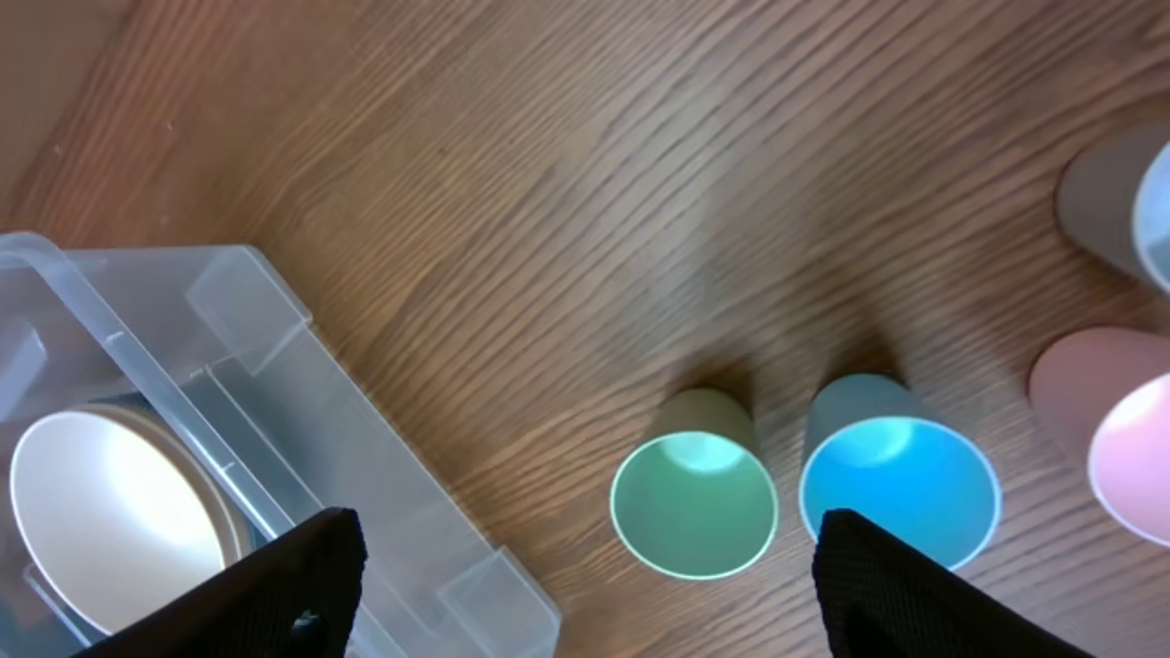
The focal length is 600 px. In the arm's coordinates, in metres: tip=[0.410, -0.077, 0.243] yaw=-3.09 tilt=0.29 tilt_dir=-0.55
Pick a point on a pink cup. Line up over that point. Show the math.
Pink cup: at (1099, 386)
Going straight down, the gripper lands at: (692, 276)
Gap right in the picture ≈ 0.166 m
Gap up in the picture ≈ -0.025 m
Picture right, in the arm's axes = (cos(yaw), sin(yaw)) = (cos(-3.09), sin(-3.09)) = (-0.999, -0.052)
Picture up, in the arm's axes = (-sin(yaw), cos(yaw)) = (0.052, -0.999)
Move = gap right * picture right + gap up * picture up = 0.166 * (-0.999, -0.052) + (-0.025) * (0.052, -0.999) = (-0.167, 0.016) m
New position = tip + move = (0.410, -0.077) + (-0.167, 0.016) = (0.243, -0.061) m
Distance to move = sqrt((-0.167)^2 + 0.016^2) = 0.168 m
Lined up before moving (within 0.02 m)? 0.168 >= 0.02, so no
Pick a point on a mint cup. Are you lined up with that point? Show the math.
Mint cup: at (691, 496)
Going straight down, the gripper lands at: (692, 276)
Gap right in the picture ≈ 0.008 m
Gap up in the picture ≈ -0.120 m
Picture right, in the arm's axes = (cos(yaw), sin(yaw)) = (cos(-3.09), sin(-3.09)) = (-0.999, -0.052)
Picture up, in the arm's axes = (-sin(yaw), cos(yaw)) = (0.052, -0.999)
Move = gap right * picture right + gap up * picture up = 0.008 * (-0.999, -0.052) + (-0.120) * (0.052, -0.999) = (-0.014, 0.119) m
New position = tip + move = (0.410, -0.077) + (-0.014, 0.119) = (0.396, 0.042) m
Distance to move = sqrt((-0.014)^2 + 0.119^2) = 0.120 m
Lined up (within 0.02 m)? 0.120 >= 0.02, so no
